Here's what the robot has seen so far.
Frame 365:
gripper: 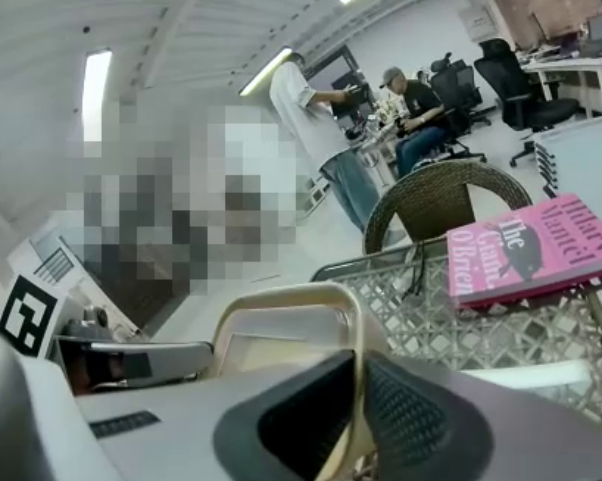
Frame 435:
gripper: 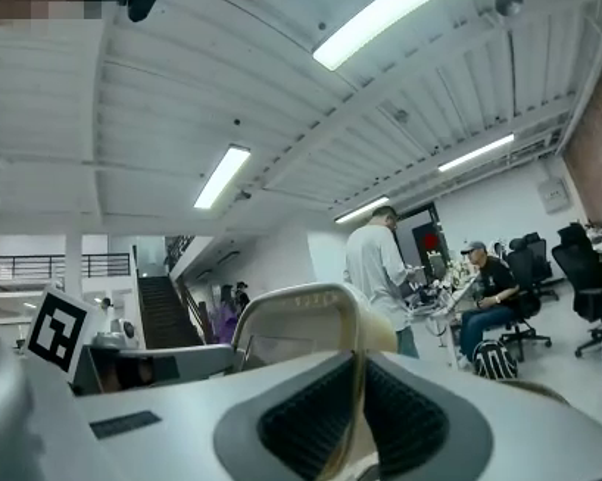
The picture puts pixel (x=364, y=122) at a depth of 230 cm.
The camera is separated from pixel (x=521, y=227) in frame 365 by 23 cm.
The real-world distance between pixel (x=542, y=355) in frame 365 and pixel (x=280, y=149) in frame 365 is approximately 464 cm.
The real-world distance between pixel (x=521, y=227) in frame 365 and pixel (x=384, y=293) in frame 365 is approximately 27 cm.
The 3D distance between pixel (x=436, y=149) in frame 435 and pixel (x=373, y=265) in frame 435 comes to 274 cm.
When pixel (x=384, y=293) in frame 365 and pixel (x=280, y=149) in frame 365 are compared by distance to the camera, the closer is pixel (x=384, y=293) in frame 365.
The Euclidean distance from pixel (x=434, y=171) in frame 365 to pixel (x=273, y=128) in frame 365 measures 420 cm.
